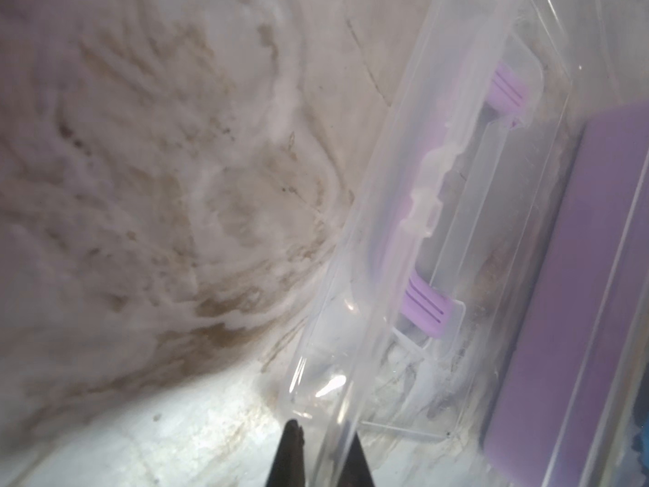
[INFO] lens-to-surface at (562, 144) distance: 206 millimeters
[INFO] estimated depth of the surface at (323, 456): 79 millimeters
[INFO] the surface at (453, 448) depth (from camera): 187 millimeters
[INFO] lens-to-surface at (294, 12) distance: 113 millimeters
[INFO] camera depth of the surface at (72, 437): 88 millimeters
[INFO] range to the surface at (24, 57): 78 millimeters
